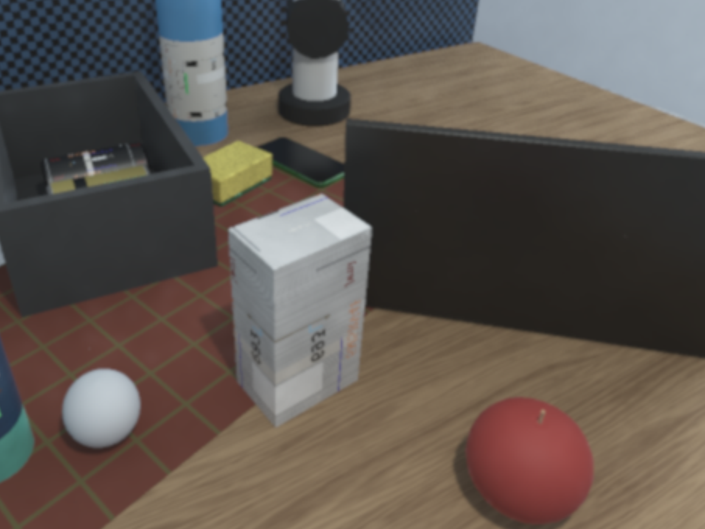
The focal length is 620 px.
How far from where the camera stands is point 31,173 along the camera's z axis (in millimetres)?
780

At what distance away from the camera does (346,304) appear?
18.85 inches

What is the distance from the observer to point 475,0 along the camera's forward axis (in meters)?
1.311

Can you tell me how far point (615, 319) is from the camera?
0.580m

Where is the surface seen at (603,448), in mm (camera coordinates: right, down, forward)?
(189, 140, 515)

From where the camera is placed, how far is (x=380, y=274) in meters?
0.583

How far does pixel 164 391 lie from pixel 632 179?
1.310 feet

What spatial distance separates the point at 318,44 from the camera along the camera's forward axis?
0.883 meters

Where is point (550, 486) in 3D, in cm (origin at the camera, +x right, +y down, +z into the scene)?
(12.0, 13.6, 41.5)

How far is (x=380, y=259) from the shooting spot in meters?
0.567

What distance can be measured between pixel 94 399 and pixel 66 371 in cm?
10.8

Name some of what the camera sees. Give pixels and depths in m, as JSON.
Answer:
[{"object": "laptop", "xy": [584, 232], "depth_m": 0.509}, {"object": "phone", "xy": [304, 162], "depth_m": 0.840}, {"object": "box", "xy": [298, 304], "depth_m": 0.440}]

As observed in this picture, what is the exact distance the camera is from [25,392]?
0.505 meters
